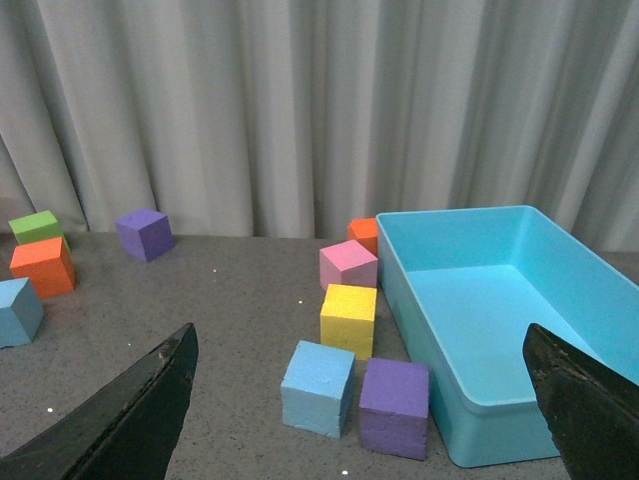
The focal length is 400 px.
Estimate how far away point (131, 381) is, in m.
0.077
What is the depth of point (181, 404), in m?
0.090
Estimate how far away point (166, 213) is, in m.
0.726
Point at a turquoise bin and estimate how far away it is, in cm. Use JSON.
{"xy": [469, 275], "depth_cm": 60.3}
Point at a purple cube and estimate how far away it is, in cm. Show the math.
Pixel: (393, 400)
Endpoints: (391, 453), (395, 361)
Span in the image = sqrt((395 - 391)^2 + (453 - 361)^2) = 92 px
Physical span: about 8.0 cm
Depth = focal length * physical span / span in the image = 400 * 8.0 / 92 = 34.8 cm
